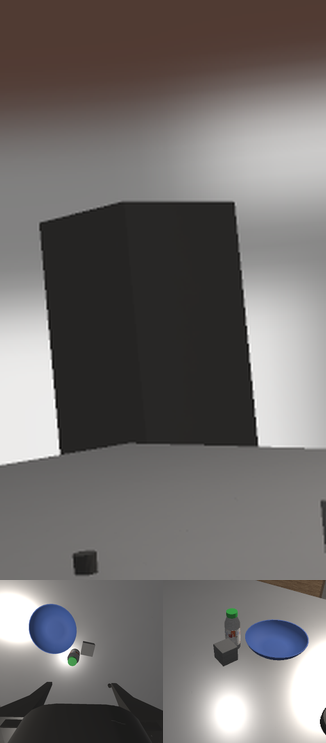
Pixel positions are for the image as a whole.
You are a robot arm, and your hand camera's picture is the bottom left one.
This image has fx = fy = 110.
which way to nudge the arm for the bottle, left or right
Tell me briefly. Answer: Left, judging by the image.
What offset, measured in the gripper's frame, separates the fingertips from the bowl? Answer in a sentence. Answer: Shift 11.9 centimeters left, 4.9 centimeters up and 34.5 centimeters forward.
What left-right and up-down translation of the end effector aligns it with the cap, leaving depth alone? Tell me briefly. Answer: 12.4 centimeters right and 19.8 centimeters down, then it's aligned.
gripper pushed 22 centimeters where it points... still short of the cap? Return a boolean. Answer: true
Distance the end effector must still advance to draw level with the bottle? Tell me briefly. Answer: Around 23.6 centimeters forward.
